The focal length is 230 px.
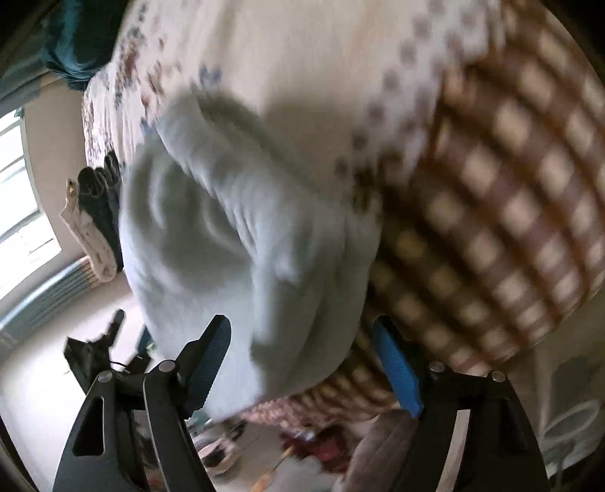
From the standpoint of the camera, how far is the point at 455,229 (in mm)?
118

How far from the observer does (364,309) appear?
18.4cm

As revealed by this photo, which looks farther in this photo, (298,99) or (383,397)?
(383,397)

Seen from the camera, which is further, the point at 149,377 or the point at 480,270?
the point at 480,270

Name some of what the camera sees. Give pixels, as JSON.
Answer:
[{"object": "brown checked blanket", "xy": [511, 190]}, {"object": "light floor", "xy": [41, 377]}, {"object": "bright window", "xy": [19, 196]}]

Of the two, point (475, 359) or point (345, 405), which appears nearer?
point (475, 359)

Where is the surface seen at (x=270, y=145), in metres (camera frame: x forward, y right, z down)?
(0.138, -0.021, -0.070)

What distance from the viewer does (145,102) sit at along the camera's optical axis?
0.250 meters

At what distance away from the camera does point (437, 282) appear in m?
0.137

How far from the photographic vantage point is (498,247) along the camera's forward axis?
4.01 inches

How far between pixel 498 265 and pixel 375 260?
3.51 inches

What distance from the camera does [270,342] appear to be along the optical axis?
0.132 m

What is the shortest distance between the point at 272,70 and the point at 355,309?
0.186m

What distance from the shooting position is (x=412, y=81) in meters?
0.093

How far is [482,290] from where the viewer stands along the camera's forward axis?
11.6cm

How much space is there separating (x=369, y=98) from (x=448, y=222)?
9.0cm

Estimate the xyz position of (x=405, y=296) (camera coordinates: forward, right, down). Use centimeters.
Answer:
(15.6, 7.5, 3.1)

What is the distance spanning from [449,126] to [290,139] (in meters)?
0.112
